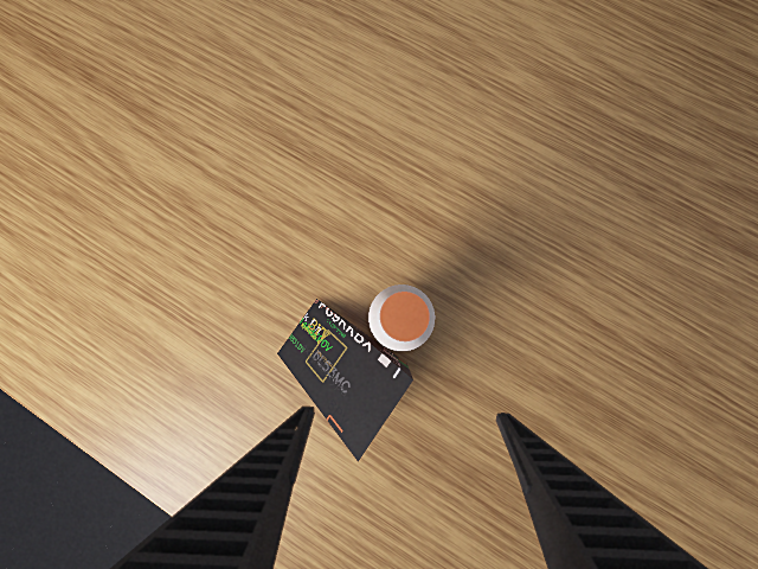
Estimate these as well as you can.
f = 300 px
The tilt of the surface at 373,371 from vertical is 53 deg.
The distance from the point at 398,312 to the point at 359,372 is 10.1 centimetres.
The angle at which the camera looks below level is 83 deg.
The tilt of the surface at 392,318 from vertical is 90 deg.
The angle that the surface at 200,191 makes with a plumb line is 90 deg.
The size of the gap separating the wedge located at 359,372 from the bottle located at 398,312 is 0.9 centimetres.
